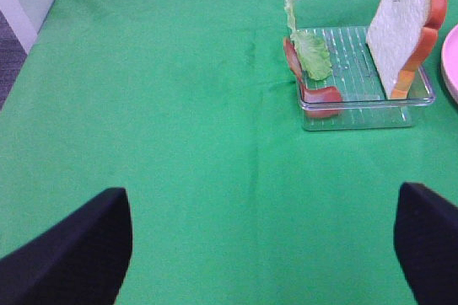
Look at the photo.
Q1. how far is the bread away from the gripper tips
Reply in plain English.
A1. It's 35.8 centimeters.

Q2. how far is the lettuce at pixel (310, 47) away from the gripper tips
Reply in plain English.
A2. It's 39.9 centimeters.

